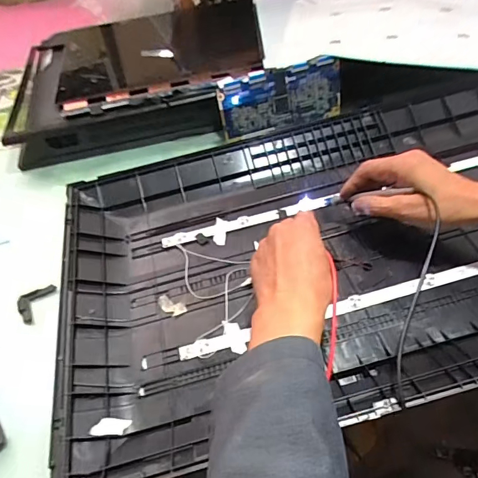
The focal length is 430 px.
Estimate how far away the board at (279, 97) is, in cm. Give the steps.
Opposite edges: (221, 111), (340, 83)
True span ~ 19.9 cm
Apparent span = sqrt((340 - 221)**2 + (111 - 83)**2) = 122 px
Distance = focal length * true span / apparent span = 430 * 19.9 / 122 = 70.1 cm
